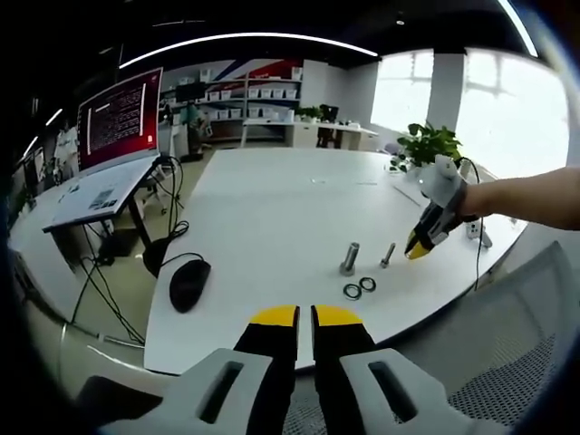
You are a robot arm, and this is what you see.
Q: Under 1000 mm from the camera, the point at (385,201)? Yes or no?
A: Yes
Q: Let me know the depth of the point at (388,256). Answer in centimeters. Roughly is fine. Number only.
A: 37
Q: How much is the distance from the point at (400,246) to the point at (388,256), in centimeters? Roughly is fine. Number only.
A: 10
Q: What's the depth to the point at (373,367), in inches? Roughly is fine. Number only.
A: 2
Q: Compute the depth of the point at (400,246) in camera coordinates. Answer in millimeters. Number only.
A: 444
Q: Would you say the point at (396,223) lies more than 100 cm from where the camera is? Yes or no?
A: No
